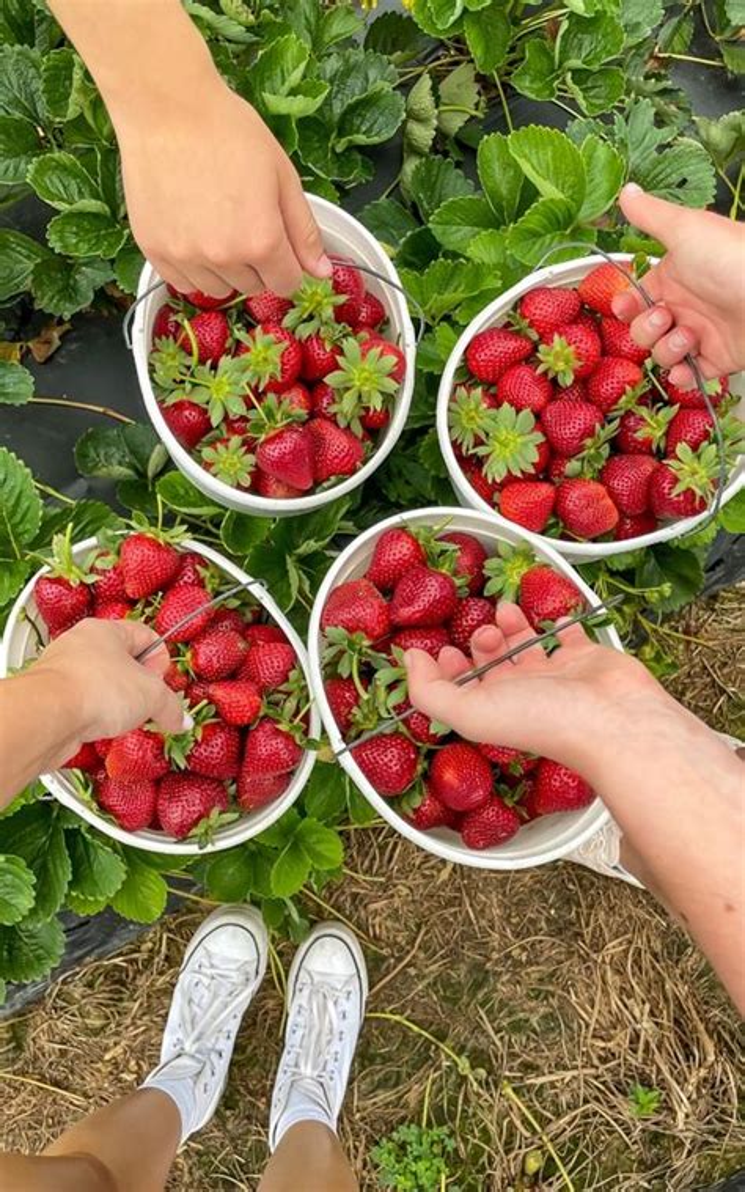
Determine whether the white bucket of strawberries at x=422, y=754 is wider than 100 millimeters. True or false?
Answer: true
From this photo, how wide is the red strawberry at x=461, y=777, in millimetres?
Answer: 36
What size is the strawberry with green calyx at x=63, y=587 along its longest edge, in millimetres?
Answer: 65
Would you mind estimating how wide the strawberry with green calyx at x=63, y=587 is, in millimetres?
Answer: 33
